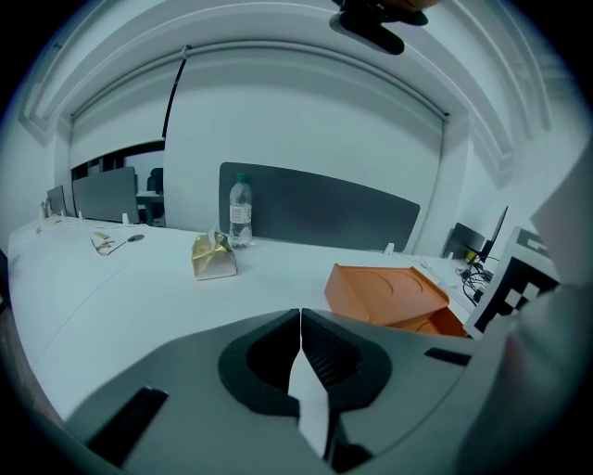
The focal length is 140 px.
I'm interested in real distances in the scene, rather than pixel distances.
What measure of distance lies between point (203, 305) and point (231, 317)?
63 mm

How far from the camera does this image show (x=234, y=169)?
40.1 cm

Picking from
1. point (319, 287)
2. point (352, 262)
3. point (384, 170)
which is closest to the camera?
point (319, 287)

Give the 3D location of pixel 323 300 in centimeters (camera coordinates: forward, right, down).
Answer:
(29.7, 5.6, 13.6)

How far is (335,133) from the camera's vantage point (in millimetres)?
617

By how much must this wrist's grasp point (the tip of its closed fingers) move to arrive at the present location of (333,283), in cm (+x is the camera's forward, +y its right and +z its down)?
(16.8, 6.3, 3.8)

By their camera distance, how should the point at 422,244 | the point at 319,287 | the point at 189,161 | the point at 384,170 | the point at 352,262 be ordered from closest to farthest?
the point at 319,287 → the point at 352,262 → the point at 189,161 → the point at 384,170 → the point at 422,244

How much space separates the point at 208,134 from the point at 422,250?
1.580m

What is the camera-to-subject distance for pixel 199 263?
265 millimetres

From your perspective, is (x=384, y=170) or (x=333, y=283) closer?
(x=333, y=283)

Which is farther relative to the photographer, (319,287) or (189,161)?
(189,161)

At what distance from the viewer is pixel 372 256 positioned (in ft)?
1.805

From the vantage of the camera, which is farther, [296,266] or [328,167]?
[328,167]

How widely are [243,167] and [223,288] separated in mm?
359

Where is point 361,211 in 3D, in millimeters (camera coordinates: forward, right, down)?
(504, 241, -104)

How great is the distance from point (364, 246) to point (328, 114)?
688 millimetres

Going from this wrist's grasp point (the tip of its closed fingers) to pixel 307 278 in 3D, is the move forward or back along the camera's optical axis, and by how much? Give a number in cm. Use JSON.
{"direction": "forward", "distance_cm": 24.9}

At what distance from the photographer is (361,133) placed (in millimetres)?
622

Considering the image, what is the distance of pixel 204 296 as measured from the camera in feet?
0.795

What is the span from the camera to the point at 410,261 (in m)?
0.574

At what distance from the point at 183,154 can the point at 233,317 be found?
87.7 cm

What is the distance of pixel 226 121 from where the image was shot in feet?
1.790

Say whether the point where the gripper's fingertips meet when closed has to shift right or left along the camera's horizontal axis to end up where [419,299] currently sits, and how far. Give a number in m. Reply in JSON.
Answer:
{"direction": "right", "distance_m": 0.242}

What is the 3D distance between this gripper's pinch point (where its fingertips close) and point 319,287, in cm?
23.7

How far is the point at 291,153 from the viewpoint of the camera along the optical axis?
2.109ft

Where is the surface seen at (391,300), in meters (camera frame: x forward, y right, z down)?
(0.219, 0.171, 0.112)

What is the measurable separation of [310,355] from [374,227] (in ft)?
1.835
